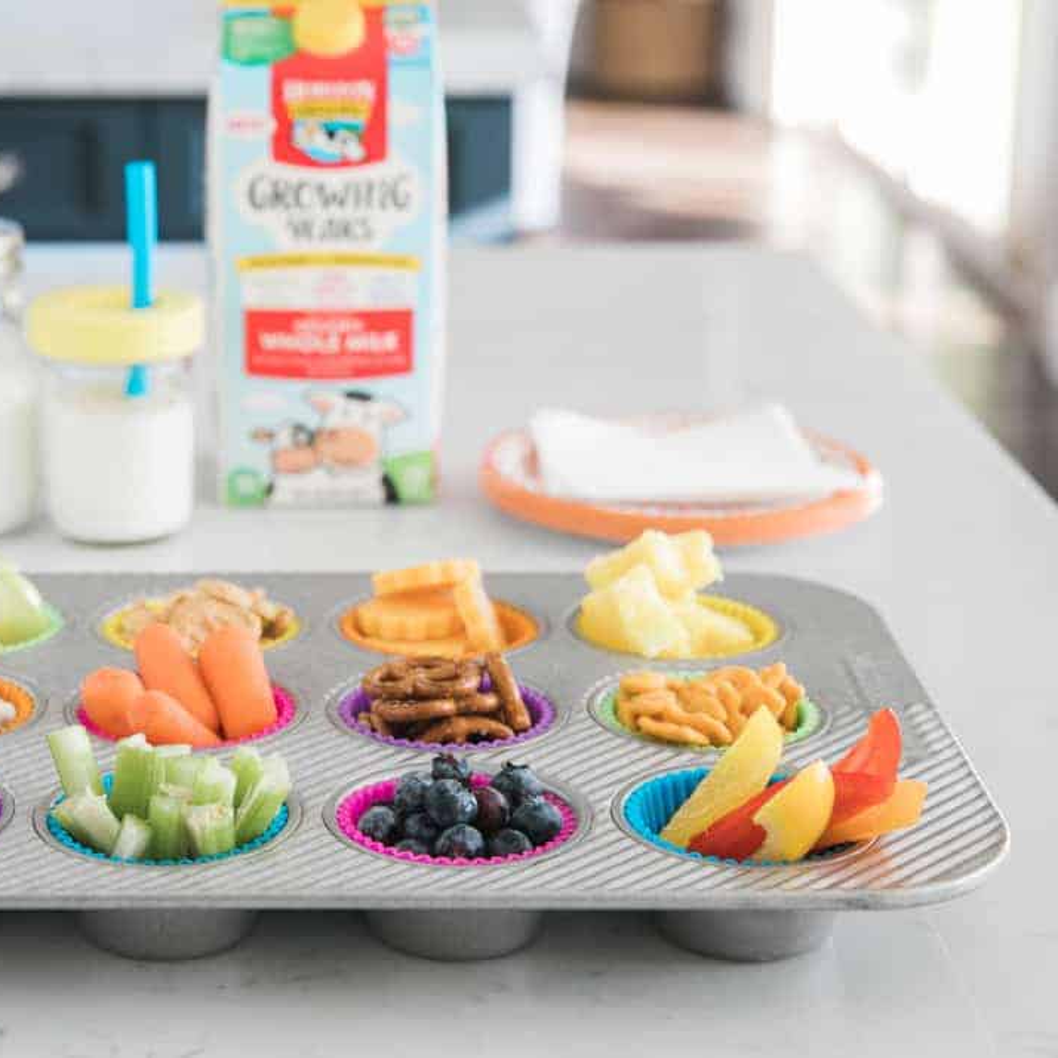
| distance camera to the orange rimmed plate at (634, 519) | 50.4 in |
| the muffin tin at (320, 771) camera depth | 40.3 in |
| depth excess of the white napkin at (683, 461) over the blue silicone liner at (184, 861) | 14.5 in |
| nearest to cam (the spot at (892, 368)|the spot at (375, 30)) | The spot at (375, 30) |
